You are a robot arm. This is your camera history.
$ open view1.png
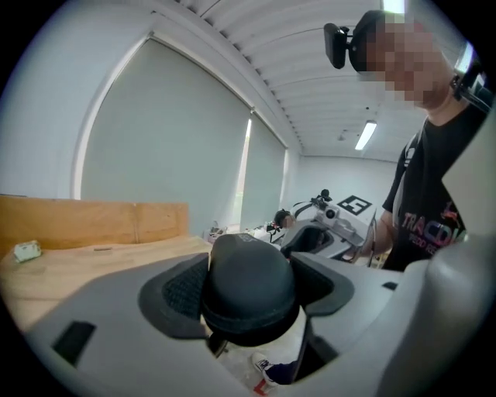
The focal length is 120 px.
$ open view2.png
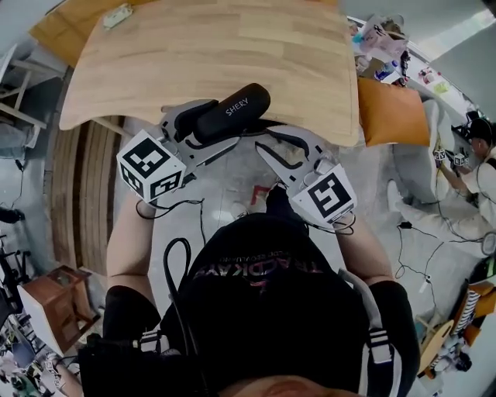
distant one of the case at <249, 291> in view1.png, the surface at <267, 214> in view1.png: The surface at <267, 214> in view1.png.
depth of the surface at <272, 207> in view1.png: 9.1 feet.
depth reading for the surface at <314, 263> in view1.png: 0.2 feet.
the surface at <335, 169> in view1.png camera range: 9.9 feet.
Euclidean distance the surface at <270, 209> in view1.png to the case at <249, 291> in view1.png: 8.9 feet.
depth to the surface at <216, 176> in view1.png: 4.5 feet.
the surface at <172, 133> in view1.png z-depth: 2.9 feet.
